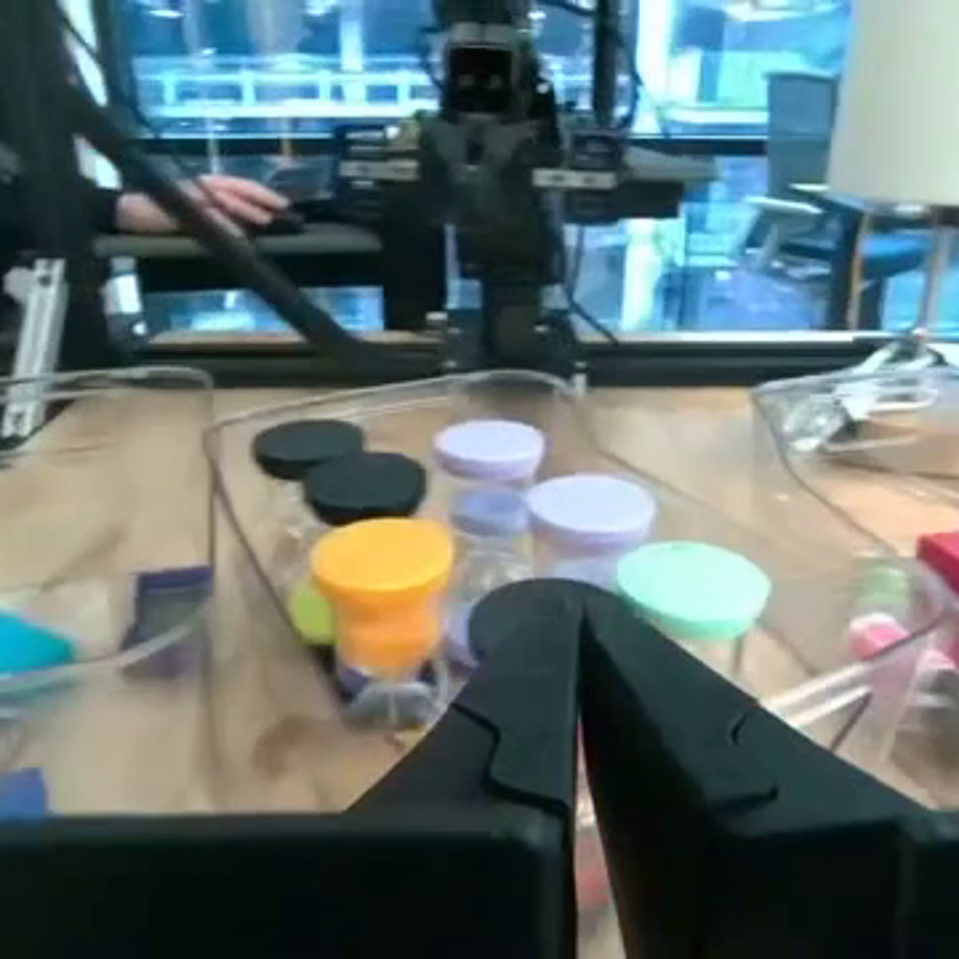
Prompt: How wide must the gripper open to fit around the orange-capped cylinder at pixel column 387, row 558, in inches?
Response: Approximately 1.3in.

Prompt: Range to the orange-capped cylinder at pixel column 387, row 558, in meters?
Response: Approximately 0.261m.

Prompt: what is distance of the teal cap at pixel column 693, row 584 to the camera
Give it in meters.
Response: Approximately 0.253m.

